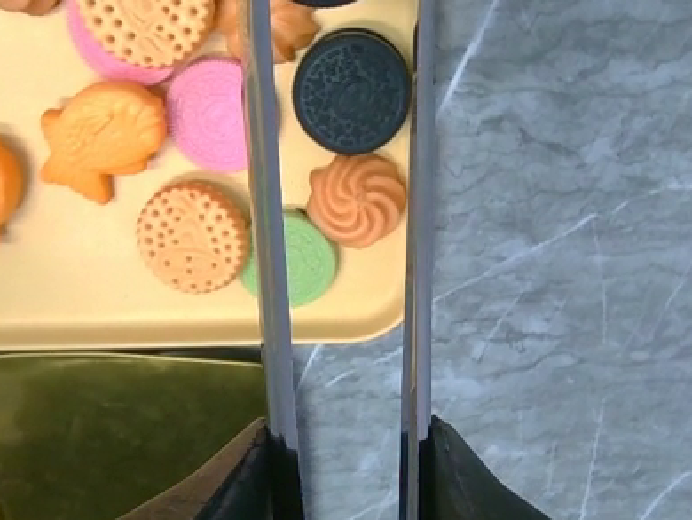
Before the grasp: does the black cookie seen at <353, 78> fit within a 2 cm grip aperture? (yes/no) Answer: no
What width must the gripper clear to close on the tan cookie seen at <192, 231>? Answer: 4.7 cm
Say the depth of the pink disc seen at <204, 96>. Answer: 27.1 cm
